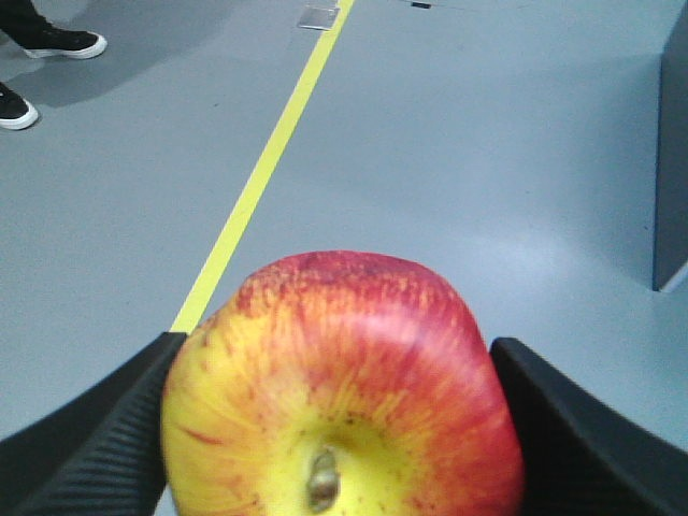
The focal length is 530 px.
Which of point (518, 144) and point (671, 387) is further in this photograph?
point (518, 144)

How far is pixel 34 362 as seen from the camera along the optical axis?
1245 mm

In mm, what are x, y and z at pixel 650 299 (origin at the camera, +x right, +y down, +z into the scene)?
(688, 132, 1192)

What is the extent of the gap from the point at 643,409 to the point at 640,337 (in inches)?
6.14

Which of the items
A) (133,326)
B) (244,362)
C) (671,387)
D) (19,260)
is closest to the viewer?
(244,362)

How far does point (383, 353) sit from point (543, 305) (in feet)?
3.95

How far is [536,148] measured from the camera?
1439mm

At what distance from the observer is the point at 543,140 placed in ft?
4.77

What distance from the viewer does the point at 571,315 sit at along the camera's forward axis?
1189 millimetres

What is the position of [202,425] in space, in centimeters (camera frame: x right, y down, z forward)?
(-2.5, 3.3, 9.5)

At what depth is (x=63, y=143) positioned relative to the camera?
162.3 centimetres

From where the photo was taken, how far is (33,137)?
5.411ft

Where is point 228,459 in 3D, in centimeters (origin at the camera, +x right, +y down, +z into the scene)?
(-2.0, 3.8, 9.3)

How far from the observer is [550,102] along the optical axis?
4.985 feet

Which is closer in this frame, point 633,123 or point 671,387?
point 671,387

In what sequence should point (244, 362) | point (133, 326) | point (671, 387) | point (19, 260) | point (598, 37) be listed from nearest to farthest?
point (244, 362) → point (671, 387) → point (133, 326) → point (19, 260) → point (598, 37)

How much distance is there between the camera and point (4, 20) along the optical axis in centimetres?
167.0

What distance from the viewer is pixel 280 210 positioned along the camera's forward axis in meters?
1.41

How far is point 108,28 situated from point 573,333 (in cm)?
181.9

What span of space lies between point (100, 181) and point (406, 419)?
63.29 inches

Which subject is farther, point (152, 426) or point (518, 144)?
point (518, 144)

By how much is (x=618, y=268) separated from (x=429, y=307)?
1295 millimetres

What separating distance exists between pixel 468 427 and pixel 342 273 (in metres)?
0.04
